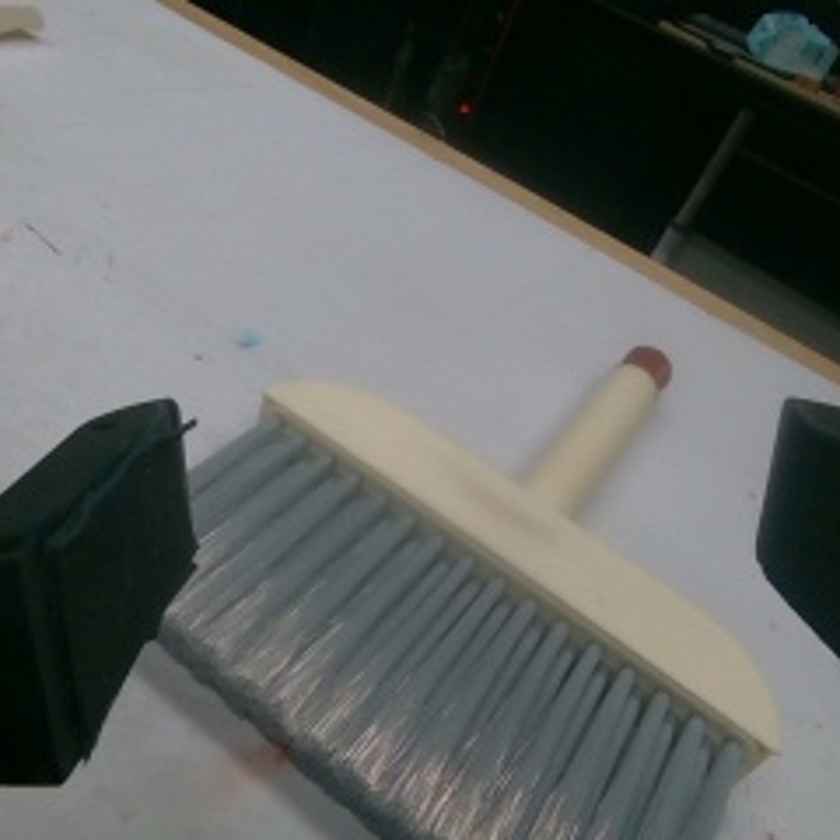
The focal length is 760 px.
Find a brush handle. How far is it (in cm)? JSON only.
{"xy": [561, 477], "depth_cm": 25.0}
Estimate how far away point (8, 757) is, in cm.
6.7
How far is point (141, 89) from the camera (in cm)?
41.9
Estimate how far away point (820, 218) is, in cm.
150.7
